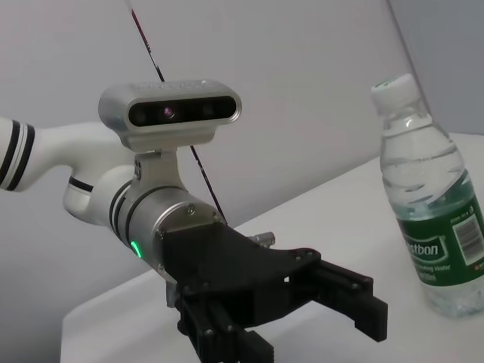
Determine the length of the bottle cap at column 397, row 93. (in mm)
31 mm
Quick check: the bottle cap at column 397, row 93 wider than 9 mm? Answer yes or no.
yes
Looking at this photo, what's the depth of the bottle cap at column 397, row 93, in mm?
419 mm
